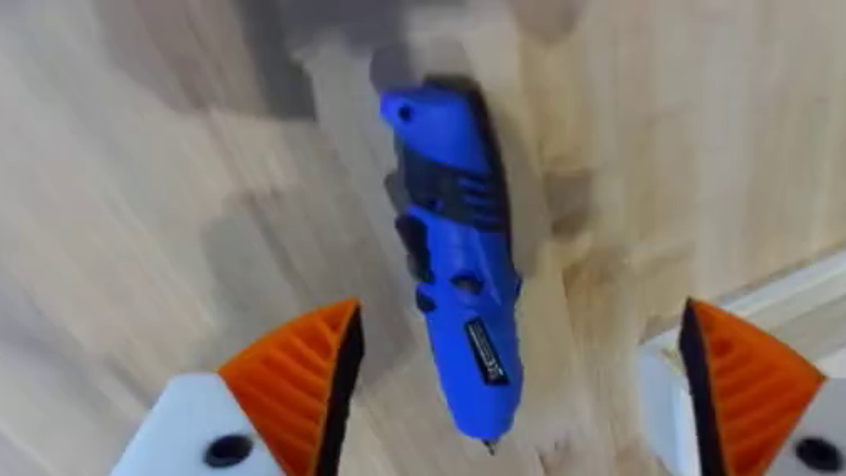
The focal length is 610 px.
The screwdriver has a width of two inches.
